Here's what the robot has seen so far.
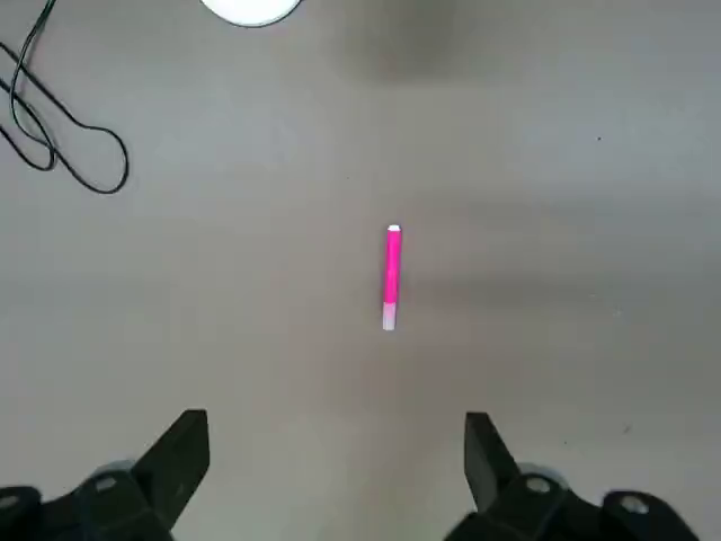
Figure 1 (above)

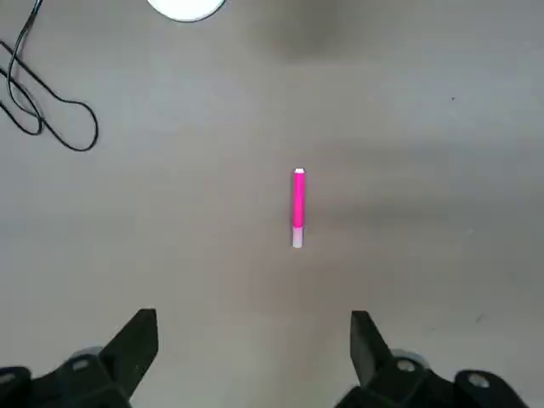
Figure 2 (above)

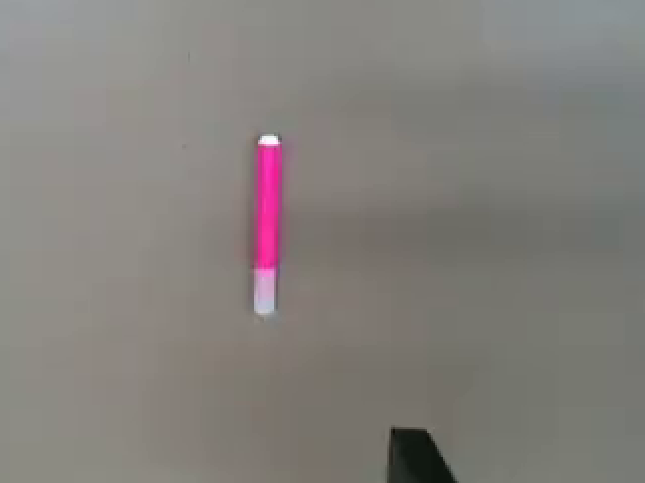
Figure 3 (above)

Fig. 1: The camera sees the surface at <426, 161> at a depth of 52 centimetres.
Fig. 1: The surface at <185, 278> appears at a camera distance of 55 centimetres.
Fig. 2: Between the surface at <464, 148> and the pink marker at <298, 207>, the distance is 28 centimetres.
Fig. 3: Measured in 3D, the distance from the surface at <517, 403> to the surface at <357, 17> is 32 centimetres.
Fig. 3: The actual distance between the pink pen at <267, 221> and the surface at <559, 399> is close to 27 centimetres.
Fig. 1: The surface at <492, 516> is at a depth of 8 centimetres.
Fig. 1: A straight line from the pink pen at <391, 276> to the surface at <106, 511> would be 47 centimetres long.
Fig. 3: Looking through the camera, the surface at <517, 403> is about 64 centimetres away.
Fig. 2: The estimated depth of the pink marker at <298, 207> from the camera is 54 centimetres.
